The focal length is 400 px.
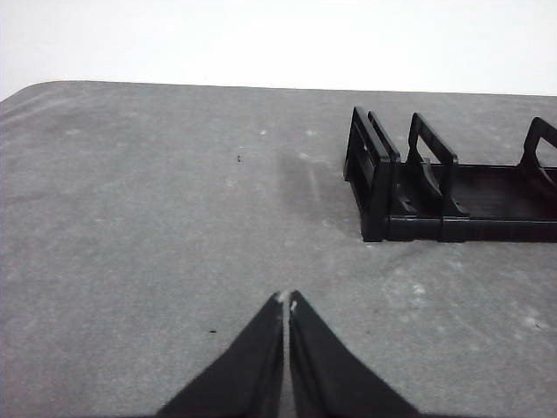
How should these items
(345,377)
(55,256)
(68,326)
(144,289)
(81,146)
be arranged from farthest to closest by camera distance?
(81,146) > (55,256) > (144,289) > (68,326) > (345,377)

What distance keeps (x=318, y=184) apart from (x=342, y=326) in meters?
0.19

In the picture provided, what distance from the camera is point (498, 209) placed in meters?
0.38

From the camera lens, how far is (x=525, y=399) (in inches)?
8.76

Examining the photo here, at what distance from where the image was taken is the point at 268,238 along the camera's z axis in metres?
0.34

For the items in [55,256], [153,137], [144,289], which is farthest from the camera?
[153,137]

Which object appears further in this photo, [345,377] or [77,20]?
[77,20]

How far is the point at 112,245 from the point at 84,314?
0.07 meters

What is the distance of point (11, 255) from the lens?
1.016 ft

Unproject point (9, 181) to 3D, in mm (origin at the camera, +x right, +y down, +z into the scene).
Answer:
(-265, -27, 401)

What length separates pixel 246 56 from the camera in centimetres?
68.2

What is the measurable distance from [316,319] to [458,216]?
278 millimetres

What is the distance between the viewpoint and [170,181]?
413 millimetres

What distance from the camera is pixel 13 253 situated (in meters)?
0.31

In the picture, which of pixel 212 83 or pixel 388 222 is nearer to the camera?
pixel 388 222

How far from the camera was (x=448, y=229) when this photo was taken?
0.34 m

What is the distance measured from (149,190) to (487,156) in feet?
1.33

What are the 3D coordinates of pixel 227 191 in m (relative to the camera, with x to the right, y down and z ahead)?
(-0.051, -0.018, 0.402)

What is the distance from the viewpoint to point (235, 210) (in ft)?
1.22

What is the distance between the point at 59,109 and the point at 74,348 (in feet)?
1.44

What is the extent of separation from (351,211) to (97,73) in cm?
54.0

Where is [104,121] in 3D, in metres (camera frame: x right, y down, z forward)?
(-0.232, -0.116, 0.539)

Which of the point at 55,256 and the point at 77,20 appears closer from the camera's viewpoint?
the point at 55,256
